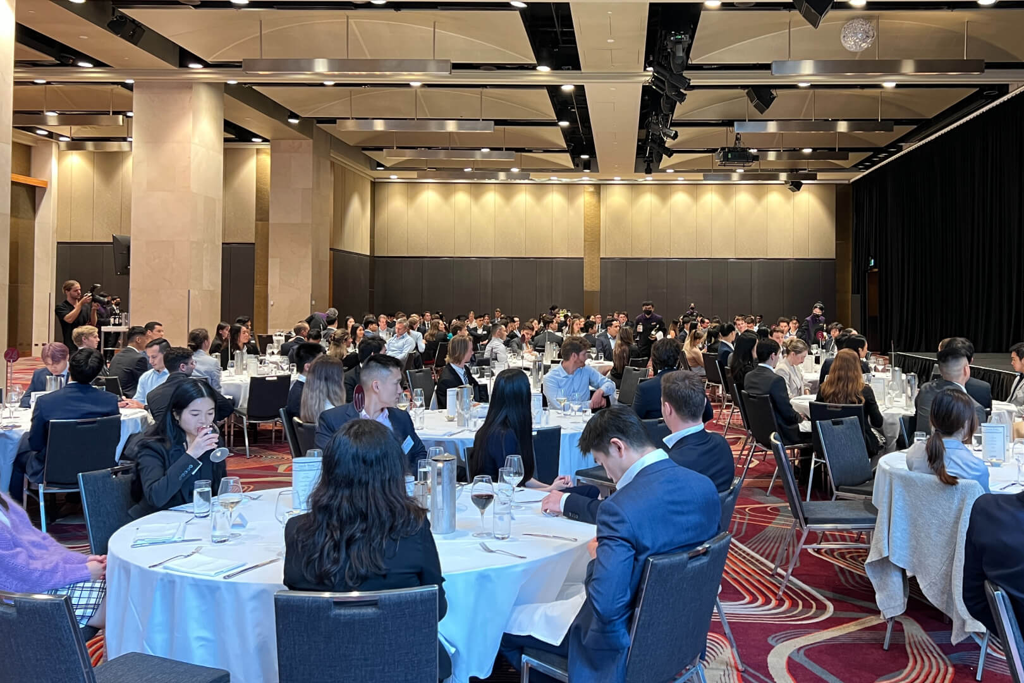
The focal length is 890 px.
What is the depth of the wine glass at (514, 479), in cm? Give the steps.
Endpoints: (515, 453), (512, 508)
Physical size ≈ 21.6 cm
Size in the image = √((515 − 512)² + (508 − 453)²) = 55 px
Depth = focal length × physical size ÷ size in the image = 890 × 21.6 ÷ 55 = 349.5 cm
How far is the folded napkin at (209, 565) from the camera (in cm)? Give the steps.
Endpoints: (162, 567), (245, 564)
Physical size ≈ 26.4 cm
Size in the image = √((245 − 162)² + (567 − 564)²) = 83 px
Depth = focal length × physical size ÷ size in the image = 890 × 26.4 ÷ 83 = 283.1 cm
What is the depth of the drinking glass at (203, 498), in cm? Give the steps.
Endpoints: (202, 479), (202, 517)
Physical size ≈ 13.4 cm
Size in the image = 517 − 479 = 38 px
Depth = focal length × physical size ÷ size in the image = 890 × 13.4 ÷ 38 = 313.8 cm
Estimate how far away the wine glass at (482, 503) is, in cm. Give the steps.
Endpoints: (482, 475), (482, 538)
Physical size ≈ 22.7 cm
Size in the image = 538 − 475 = 63 px
Depth = focal length × physical size ÷ size in the image = 890 × 22.7 ÷ 63 = 320.7 cm
